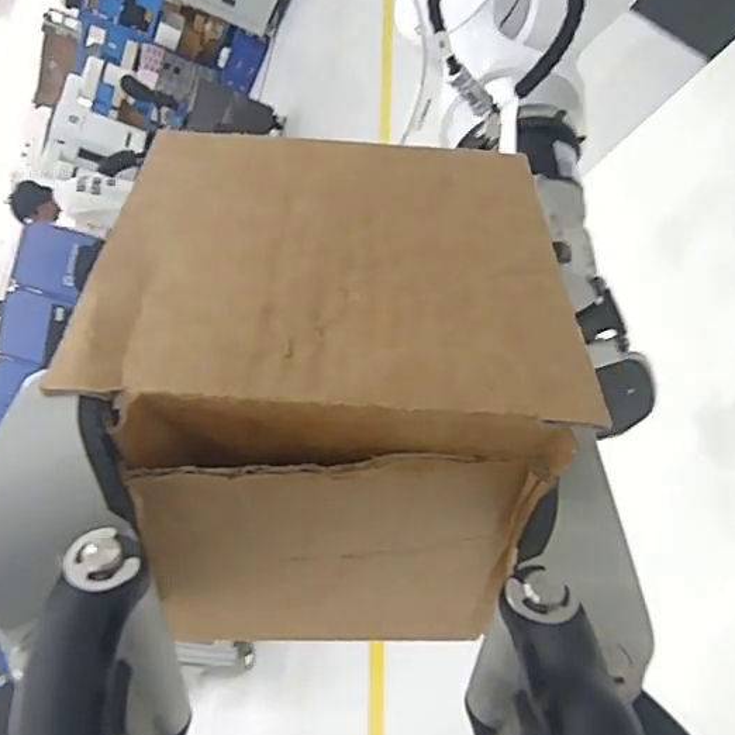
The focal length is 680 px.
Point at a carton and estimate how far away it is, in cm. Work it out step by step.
Pixel: (335, 310)
Endpoints: (41, 387), (599, 387)
Apparent size = 599 − 41 = 558 px
True size ≈ 8.3 cm
Distance = focal length × true size ÷ apparent size = 680 × 8.3 ÷ 558 = 10.1 cm
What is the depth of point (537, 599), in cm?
8.7
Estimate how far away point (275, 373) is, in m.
0.099
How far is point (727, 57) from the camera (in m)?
0.575
